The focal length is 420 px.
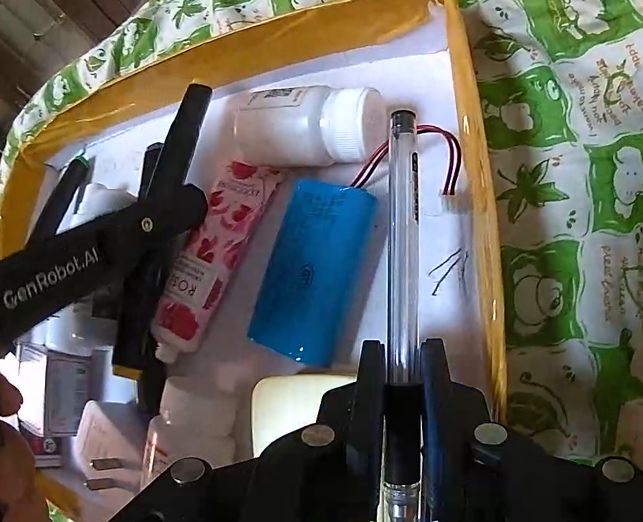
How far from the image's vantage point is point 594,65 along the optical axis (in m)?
0.114

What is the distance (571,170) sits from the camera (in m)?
0.129

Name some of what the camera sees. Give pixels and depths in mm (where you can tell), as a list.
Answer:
- blue battery (310,272): 149 mm
- clear pen (402,251)

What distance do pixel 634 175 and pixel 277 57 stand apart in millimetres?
163

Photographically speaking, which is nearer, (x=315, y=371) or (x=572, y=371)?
(x=572, y=371)

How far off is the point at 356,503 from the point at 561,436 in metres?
0.085

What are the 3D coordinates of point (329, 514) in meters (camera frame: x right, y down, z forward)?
(0.000, 0.046, 0.066)

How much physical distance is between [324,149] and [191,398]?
10.4 centimetres

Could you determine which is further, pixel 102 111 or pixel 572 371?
pixel 102 111

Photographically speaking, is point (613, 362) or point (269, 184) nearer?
point (613, 362)

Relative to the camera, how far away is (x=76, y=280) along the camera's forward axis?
5.64 inches

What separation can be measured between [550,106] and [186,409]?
17.7 cm

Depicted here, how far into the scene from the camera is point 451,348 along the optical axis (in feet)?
0.444

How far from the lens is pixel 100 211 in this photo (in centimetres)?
19.6

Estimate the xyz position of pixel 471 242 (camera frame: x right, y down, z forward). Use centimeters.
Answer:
(5.2, -0.6, 14.0)

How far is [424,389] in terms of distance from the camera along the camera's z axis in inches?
3.77

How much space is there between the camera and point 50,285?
134 millimetres

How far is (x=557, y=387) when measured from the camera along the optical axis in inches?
4.59
